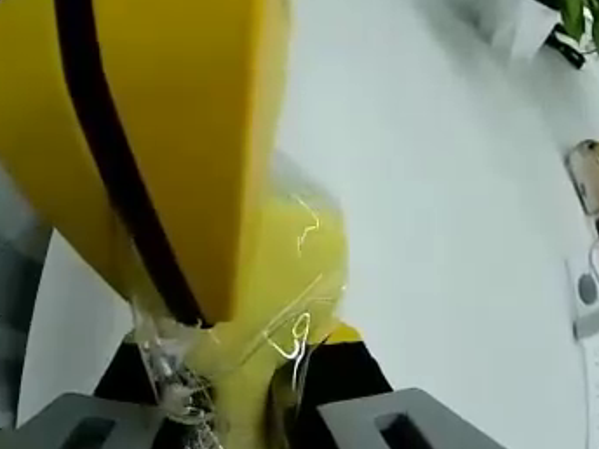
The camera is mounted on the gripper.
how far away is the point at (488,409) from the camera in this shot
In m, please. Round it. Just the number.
0.29

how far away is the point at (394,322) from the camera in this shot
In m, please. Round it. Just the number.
0.32

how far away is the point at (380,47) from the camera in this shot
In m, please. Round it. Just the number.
0.50

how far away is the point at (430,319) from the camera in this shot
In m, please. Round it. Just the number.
0.32

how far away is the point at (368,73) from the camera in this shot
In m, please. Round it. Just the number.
0.47

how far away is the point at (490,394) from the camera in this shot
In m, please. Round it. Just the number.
0.29

